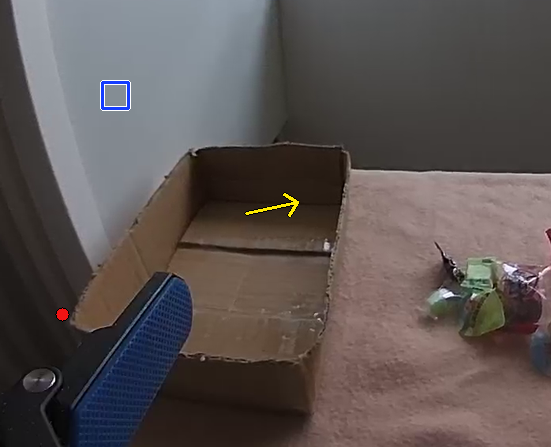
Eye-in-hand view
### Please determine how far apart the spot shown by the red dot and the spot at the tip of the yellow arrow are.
0.278 m.

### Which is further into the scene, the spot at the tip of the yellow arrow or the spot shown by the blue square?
The spot at the tip of the yellow arrow.

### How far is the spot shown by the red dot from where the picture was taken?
0.467 m.

